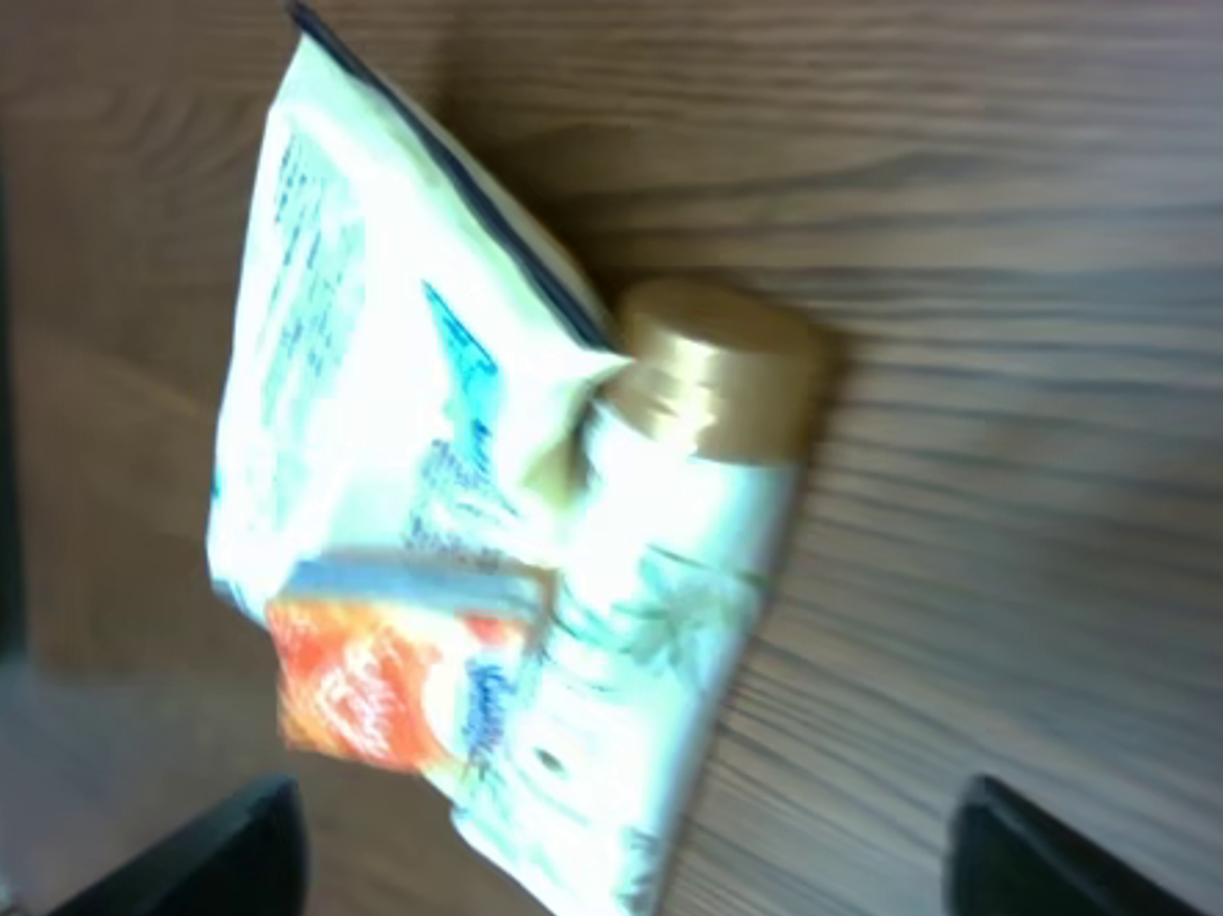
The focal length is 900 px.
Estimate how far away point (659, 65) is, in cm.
23.6
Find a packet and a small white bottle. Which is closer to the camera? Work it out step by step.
Packet: pixel (424, 358), depth ≈ 24.3 cm
Small white bottle: pixel (695, 438), depth ≈ 19.8 cm
Depths: 19.8 < 24.3
Closer: small white bottle
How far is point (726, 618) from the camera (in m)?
0.226
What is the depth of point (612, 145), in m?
0.248
